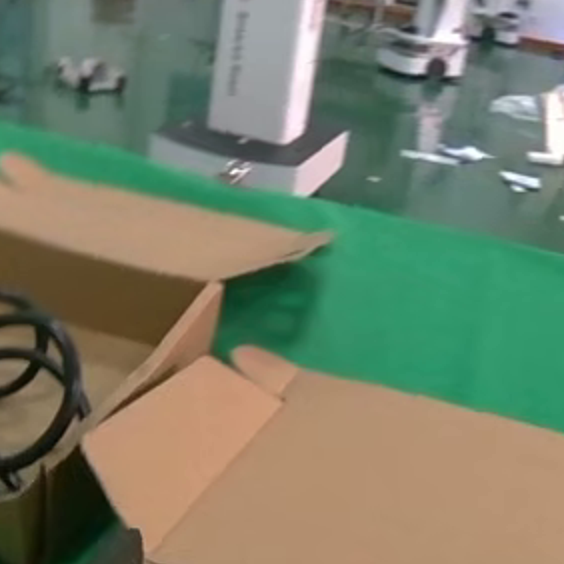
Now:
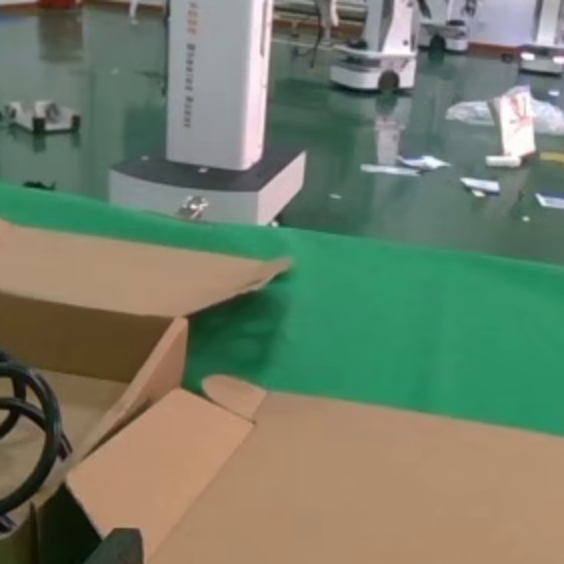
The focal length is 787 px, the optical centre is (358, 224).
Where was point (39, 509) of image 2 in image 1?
[49, 471]
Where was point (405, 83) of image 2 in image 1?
[452, 71]
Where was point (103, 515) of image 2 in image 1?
[116, 486]
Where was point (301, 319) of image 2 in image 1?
[338, 296]
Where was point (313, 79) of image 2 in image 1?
[360, 59]
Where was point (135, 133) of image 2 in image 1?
[178, 99]
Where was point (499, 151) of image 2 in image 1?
[542, 147]
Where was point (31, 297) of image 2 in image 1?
[61, 246]
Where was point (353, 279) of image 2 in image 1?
[394, 259]
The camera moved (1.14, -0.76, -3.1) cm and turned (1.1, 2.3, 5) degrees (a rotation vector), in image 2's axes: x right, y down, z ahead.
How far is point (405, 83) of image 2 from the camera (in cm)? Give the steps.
Same point in image 1: (452, 71)
Lens distortion: small
With the camera's turn undone = (452, 71) rotated by (-1.1, -2.3, -5) degrees = (407, 81)
Shift in x = 407 - 405 = 2 px, too small to triangulate
Depth ≈ 590.9 cm
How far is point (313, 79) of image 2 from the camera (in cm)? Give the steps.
Same point in image 1: (360, 59)
Lens distortion: small
With the camera's turn undone = (360, 59) rotated by (-1.1, -2.3, -5) degrees = (315, 76)
Shift in y = 76 - 79 = -3 px, too small to triangulate
Depth ≈ 589.4 cm
